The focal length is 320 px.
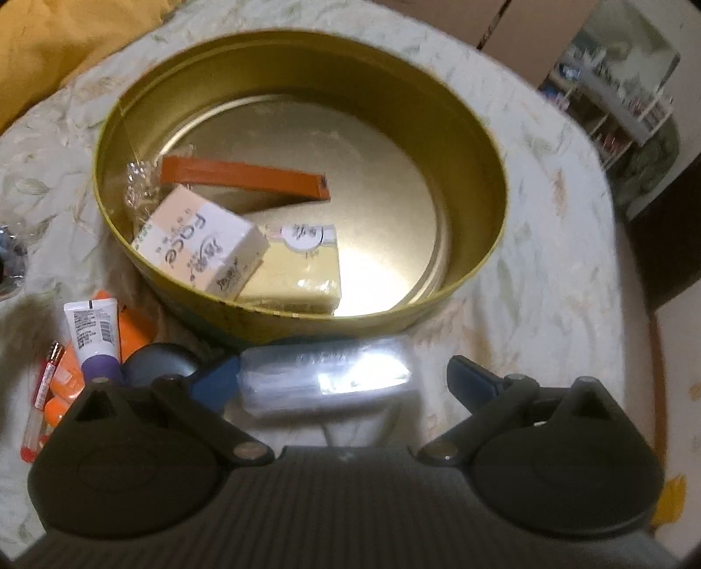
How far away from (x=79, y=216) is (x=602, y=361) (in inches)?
19.18

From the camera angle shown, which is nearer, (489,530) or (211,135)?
(489,530)

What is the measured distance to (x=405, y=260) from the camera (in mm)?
247

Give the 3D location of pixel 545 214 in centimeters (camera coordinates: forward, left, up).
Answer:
(31.9, -22.7, 7.3)

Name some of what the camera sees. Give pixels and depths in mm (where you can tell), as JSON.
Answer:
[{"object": "white tissue pack", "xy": [205, 245], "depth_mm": 155}, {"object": "clear-wrapped pack", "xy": [323, 381]}, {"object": "round gold tin", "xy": [482, 144], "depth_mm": 227}, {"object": "red lighter", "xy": [41, 402]}, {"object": "orange box", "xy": [246, 177], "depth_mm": 210}, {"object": "dark round case", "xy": [159, 365], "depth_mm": 151}]

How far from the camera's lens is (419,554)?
33mm

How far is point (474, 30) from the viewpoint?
1287mm

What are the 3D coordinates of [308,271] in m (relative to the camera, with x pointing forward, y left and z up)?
(0.191, 0.022, 0.004)

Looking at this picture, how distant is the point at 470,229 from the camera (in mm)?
234

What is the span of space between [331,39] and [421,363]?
0.28m

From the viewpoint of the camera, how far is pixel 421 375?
199mm

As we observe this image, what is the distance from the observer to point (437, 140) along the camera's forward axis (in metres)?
0.27

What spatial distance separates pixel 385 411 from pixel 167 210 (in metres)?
0.18

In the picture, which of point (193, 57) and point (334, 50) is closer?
point (193, 57)

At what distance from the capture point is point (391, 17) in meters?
0.50

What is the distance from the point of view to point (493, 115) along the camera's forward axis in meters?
0.41

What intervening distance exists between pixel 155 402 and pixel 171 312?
0.404ft

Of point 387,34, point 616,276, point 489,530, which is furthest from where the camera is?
point 387,34
